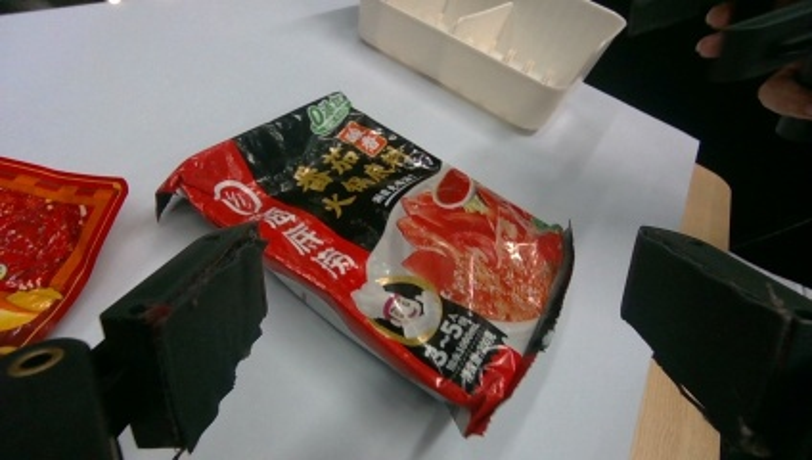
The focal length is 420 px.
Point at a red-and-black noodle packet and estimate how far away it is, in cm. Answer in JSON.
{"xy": [428, 263], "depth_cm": 20.8}
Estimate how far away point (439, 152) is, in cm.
33.0
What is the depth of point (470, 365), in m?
0.175
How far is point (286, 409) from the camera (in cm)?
17.4
